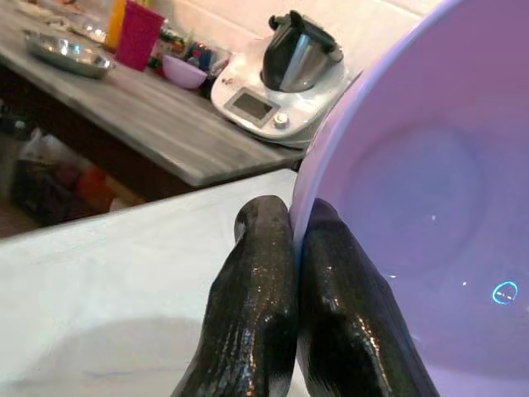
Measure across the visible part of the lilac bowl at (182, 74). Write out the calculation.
Physical span ≈ 13.0 cm
Endpoints: (163, 65), (201, 83)
Apparent span = √((201 - 163)² + (83 - 65)²) = 42 px
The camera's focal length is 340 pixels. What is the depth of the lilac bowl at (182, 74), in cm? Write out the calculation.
Distance = focal length · physical span / apparent span = 340 · 13.0 / 42 = 105.2 cm
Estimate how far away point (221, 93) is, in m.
0.895
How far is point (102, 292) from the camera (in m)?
0.199
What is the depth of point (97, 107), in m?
0.520
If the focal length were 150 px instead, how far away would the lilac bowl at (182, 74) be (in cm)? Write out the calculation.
Distance = focal length · physical span / apparent span = 150 · 13.0 / 42 = 46.4 cm
